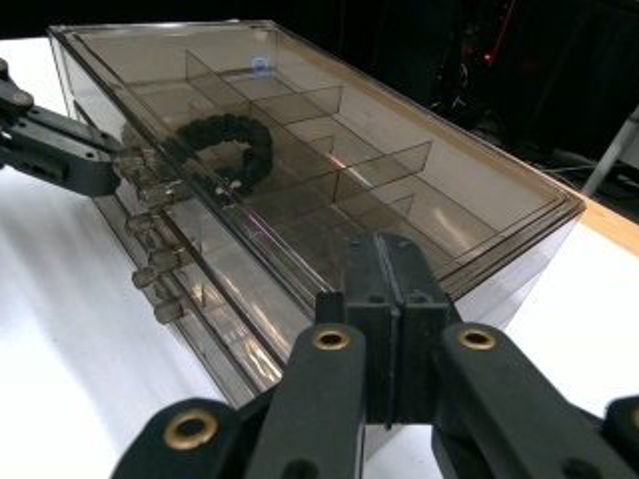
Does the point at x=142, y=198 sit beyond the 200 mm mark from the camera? no
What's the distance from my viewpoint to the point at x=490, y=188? about 200 mm
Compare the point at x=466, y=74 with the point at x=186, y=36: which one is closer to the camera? the point at x=186, y=36
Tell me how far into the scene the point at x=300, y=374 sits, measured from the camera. about 62 mm
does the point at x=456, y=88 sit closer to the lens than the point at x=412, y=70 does no
